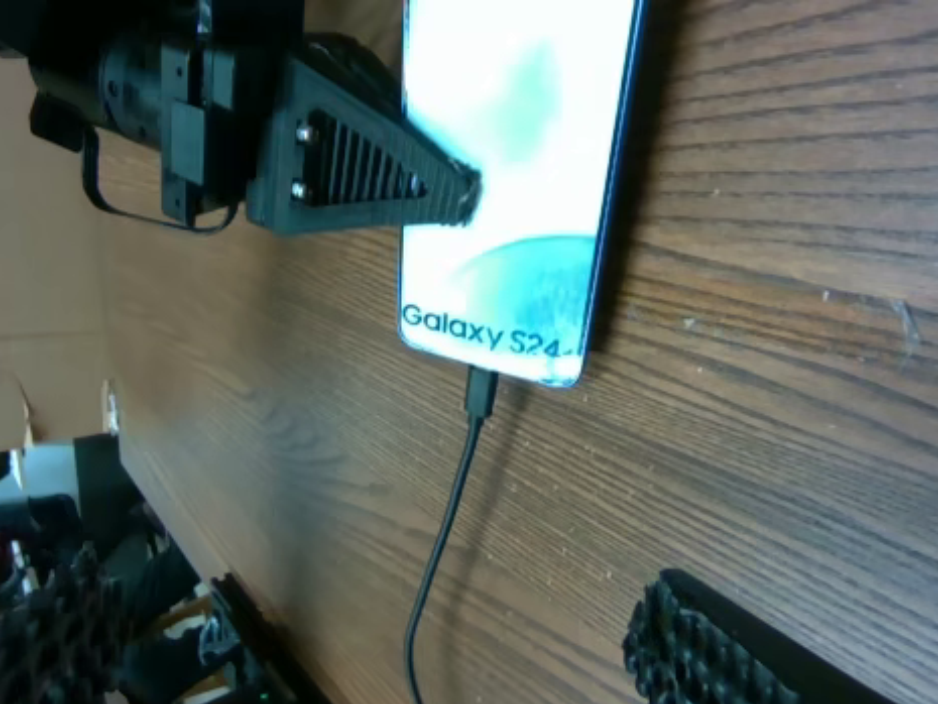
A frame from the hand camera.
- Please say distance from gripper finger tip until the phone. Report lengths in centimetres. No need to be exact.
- 18 cm
